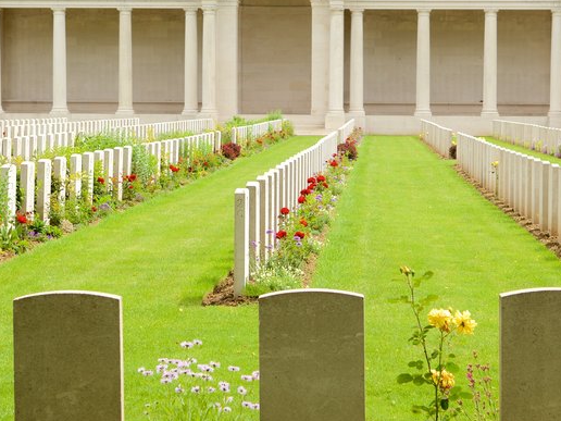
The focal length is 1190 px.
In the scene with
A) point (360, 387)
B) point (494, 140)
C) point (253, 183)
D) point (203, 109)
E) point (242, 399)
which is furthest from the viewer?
point (203, 109)

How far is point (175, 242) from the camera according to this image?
14.6m

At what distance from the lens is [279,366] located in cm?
539

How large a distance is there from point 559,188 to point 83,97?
45.2 meters

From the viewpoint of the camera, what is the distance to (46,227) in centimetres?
1462

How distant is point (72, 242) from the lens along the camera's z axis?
47.2 ft

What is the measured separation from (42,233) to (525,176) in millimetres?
6923

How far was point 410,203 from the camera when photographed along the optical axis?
764 inches

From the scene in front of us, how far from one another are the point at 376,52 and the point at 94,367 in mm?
52098

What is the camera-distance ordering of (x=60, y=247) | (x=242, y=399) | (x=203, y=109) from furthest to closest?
(x=203, y=109)
(x=60, y=247)
(x=242, y=399)

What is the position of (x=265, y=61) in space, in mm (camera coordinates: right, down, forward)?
(-700, -7121, 56813)

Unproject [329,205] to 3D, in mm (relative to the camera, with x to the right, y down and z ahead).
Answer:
(720, -79, 17285)

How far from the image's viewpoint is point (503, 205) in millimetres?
19050

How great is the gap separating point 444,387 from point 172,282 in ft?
20.4

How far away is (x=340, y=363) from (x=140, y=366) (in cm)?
294

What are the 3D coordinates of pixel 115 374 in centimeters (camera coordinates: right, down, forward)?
(-75, 75, 542)

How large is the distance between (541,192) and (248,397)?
29.2 feet

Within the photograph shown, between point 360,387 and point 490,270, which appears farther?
point 490,270

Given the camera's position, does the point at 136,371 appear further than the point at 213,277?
No

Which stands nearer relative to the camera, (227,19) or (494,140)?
(494,140)

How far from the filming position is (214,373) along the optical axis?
762 cm

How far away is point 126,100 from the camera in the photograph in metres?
51.5

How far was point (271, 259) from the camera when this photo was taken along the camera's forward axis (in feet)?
37.8
